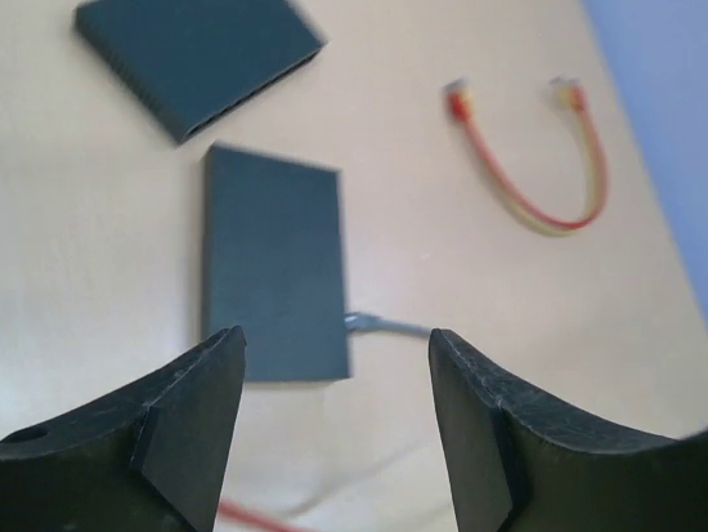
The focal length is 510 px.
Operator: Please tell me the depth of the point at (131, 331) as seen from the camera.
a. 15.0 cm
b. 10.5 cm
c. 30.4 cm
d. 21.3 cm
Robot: c
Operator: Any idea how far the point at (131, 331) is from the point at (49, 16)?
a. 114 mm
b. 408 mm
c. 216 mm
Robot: c
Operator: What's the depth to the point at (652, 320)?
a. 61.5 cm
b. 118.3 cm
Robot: a
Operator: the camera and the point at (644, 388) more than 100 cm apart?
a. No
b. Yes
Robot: a
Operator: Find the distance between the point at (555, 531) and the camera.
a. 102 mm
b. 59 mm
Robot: b
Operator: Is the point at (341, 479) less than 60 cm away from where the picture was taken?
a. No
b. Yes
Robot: b
